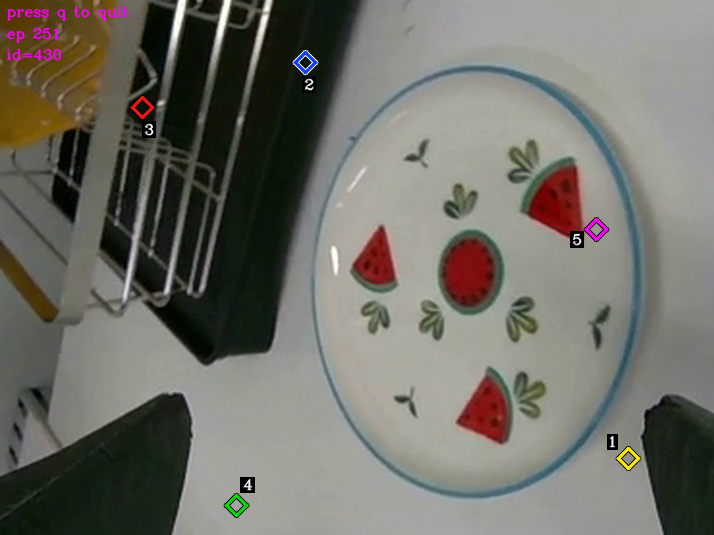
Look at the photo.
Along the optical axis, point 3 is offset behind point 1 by 0.22 m.
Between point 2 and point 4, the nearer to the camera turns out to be point 2.
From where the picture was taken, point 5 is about 0.31 m away.
